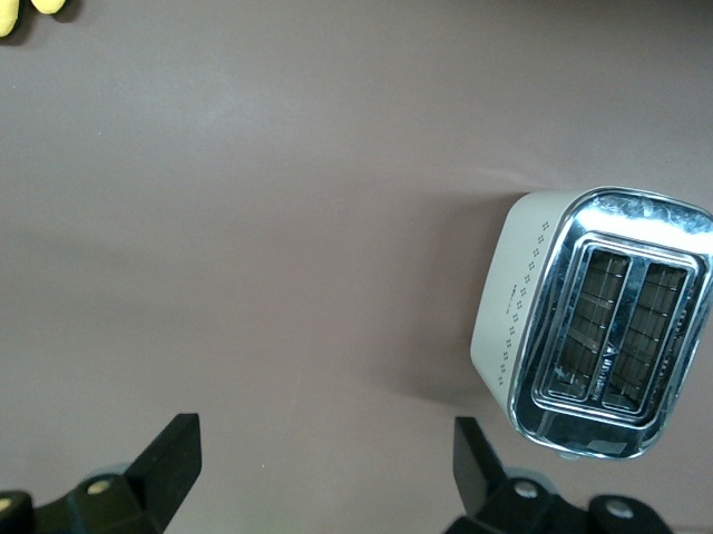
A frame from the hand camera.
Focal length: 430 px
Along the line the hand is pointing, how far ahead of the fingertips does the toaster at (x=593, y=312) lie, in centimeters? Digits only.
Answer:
23.6
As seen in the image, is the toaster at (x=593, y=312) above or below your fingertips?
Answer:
above
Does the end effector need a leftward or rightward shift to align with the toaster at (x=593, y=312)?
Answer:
right
